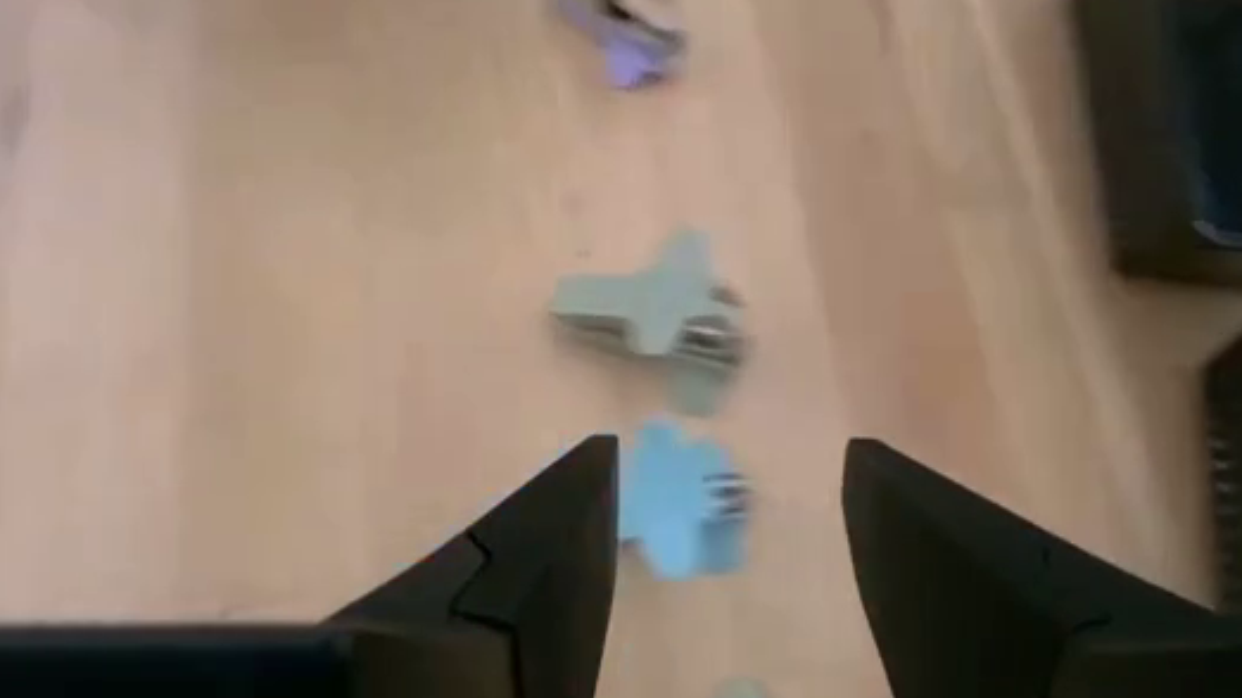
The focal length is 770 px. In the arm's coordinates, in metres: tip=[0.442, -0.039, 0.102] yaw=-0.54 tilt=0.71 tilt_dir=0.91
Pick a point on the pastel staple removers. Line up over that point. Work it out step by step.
Pastel staple removers: pixel (677, 499)
Going straight down, the gripper lands at: (680, 530)
Error right in the picture ≈ -0.001 m
Error up in the picture ≈ 0.008 m
Picture right, in the arm's axes = (cos(yaw), sin(yaw)) = (cos(-0.54), sin(-0.54)) = (0.858, -0.514)
Picture up, in the arm's axes = (-sin(yaw), cos(yaw)) = (0.514, 0.858)
Move = error right * picture right + error up * picture up = -0.001 * (0.858, -0.514) + 0.008 * (0.514, 0.858) = (0.003, 0.007) m
New position = tip + move = (0.442, -0.039) + (0.003, 0.007) = (0.445, -0.032) m
Distance to move = sqrt(0.003^2 + 0.007^2) = 0.008 m
Lined up before moving (within 0.02 m)? 0.008 < 0.02, so yes
